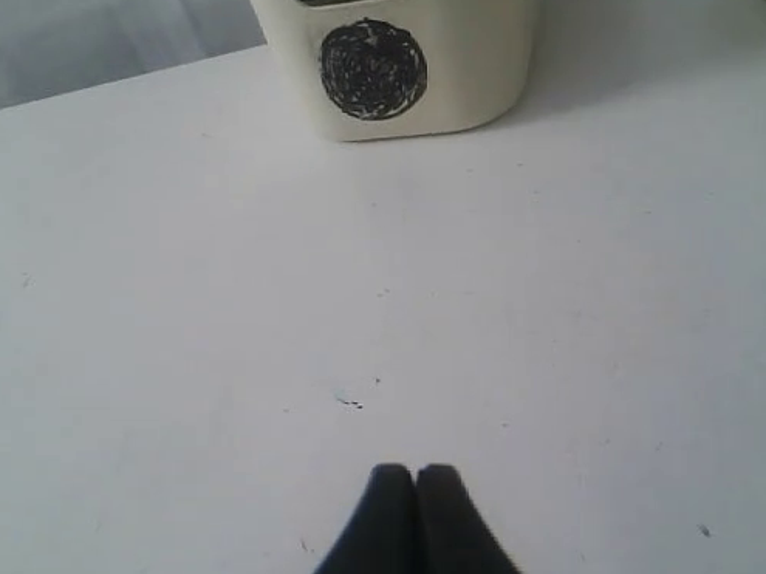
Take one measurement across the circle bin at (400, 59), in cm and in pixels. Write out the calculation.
Actual span ≈ 15.4 cm
Edge pixels: (279, 60), (528, 60)
Span in pixels = 528 - 279 = 249 px
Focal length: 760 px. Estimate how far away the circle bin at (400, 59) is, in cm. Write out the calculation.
Depth = focal length * actual span / span in pixels = 760 * 15.4 / 249 = 47.0 cm
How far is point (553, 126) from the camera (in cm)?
46.9
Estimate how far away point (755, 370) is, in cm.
29.3
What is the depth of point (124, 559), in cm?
29.1
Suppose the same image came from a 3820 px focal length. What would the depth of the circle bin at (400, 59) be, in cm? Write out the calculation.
Depth = focal length * actual span / span in pixels = 3820 * 15.4 / 249 = 236.3 cm
